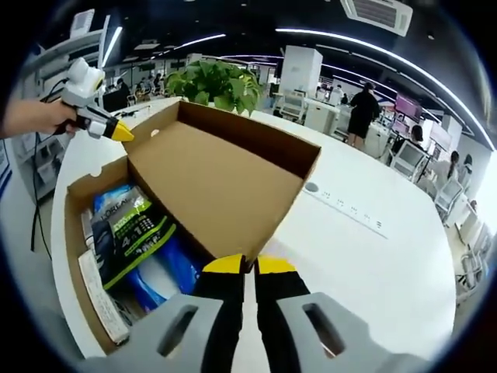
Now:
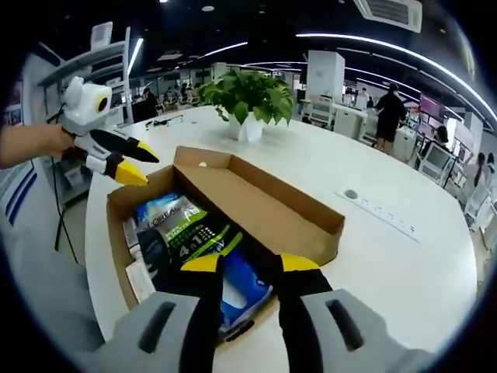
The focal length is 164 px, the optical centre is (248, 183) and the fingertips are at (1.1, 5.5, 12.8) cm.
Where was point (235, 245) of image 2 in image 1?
[169, 236]
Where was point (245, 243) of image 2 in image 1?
[182, 235]
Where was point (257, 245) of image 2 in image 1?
[189, 237]
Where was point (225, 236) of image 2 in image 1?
[162, 227]
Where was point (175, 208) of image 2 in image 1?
[126, 199]
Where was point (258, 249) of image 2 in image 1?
[191, 240]
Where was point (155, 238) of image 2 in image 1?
[105, 229]
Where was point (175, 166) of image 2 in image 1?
[128, 157]
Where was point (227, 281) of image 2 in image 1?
[164, 272]
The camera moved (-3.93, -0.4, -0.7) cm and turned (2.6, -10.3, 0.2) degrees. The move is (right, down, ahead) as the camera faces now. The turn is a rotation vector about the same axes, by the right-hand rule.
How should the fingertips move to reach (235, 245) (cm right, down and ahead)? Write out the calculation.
Same point in image 1: (169, 236)
Lens distortion: too large to triangulate
Depth ≈ 16.6 cm
Right of the camera ≈ -1.4 cm
Down from the camera ≈ 6.6 cm
From the fingertips = (right, down, depth) − fingertips = (-1.4, 6.6, 16.6) − (1.1, 5.5, 12.8) = (-2.5, 1.1, 3.8) cm
Would closing now pinch that exact spot? no
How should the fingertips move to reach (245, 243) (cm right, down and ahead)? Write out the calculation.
Same point in image 1: (182, 235)
Lens distortion: too large to triangulate
Depth ≈ 18.0 cm
Right of the camera ≈ -0.3 cm
Down from the camera ≈ 6.9 cm
From the fingertips = (right, down, depth) − fingertips = (-0.3, 6.9, 18.0) − (1.1, 5.5, 12.8) = (-1.4, 1.4, 5.2) cm
Would closing now pinch that exact spot? no
